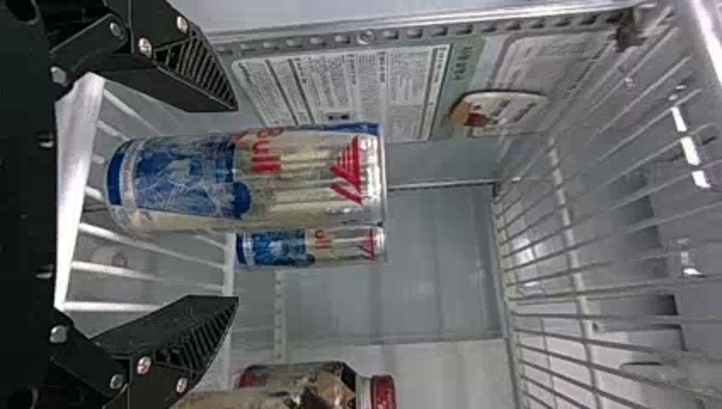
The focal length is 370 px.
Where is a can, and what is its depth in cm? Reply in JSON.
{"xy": [271, 178], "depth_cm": 16.8}
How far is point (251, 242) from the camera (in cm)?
31.7
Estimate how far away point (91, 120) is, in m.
0.164
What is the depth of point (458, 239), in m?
0.480
